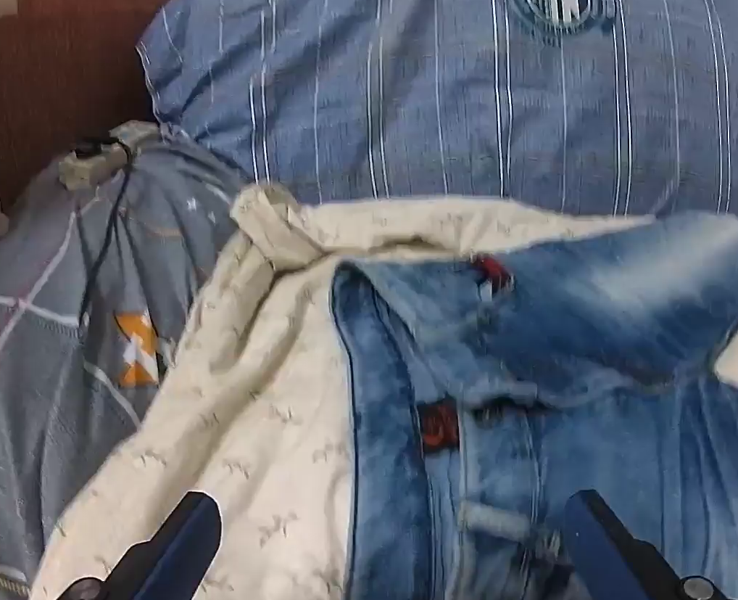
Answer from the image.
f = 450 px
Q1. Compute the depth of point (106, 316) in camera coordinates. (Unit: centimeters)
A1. 29.9 centimeters

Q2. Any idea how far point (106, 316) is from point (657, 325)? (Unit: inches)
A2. 16.6 inches

